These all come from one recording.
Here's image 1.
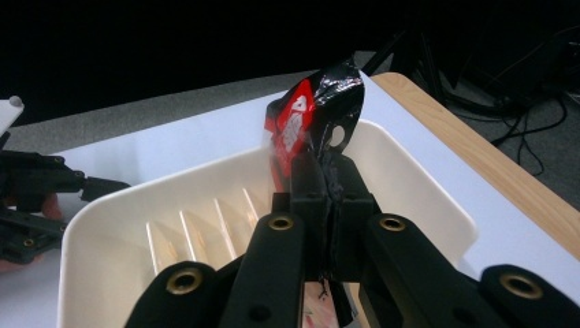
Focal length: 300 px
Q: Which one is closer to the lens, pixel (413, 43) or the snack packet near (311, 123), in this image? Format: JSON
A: {"answer": "snack packet near (311, 123)"}
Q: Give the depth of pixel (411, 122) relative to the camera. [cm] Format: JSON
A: {"answer_cm": 38.5}
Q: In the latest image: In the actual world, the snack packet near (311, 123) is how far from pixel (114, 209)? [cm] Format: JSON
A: {"answer_cm": 16.4}
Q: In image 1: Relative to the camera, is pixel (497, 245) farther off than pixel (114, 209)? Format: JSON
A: {"answer": true}
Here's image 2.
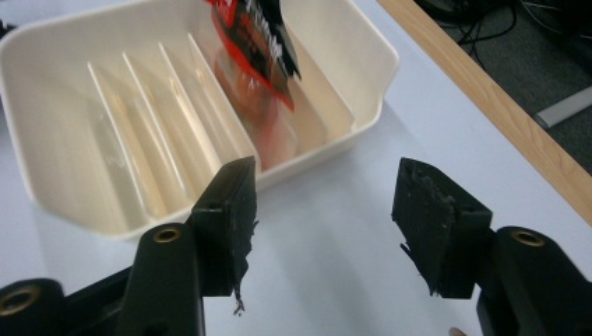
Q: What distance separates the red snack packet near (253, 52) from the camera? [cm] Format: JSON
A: {"answer_cm": 18.4}
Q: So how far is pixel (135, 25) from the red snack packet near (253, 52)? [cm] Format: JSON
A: {"answer_cm": 10.3}
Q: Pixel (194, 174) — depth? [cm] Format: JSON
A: {"answer_cm": 25.3}
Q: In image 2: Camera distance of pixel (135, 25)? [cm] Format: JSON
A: {"answer_cm": 21.8}
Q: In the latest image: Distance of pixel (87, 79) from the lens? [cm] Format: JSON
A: {"answer_cm": 23.0}
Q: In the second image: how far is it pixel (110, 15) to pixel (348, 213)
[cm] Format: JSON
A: {"answer_cm": 22.8}
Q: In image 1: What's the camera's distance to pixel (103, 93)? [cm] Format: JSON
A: {"answer_cm": 118.8}
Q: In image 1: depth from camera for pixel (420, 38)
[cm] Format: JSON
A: {"answer_cm": 126.8}
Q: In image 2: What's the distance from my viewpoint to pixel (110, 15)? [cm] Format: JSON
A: {"answer_cm": 20.6}
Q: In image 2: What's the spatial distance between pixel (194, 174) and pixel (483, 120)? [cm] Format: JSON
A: {"answer_cm": 29.9}
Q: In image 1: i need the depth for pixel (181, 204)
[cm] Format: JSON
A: {"answer_cm": 22.6}
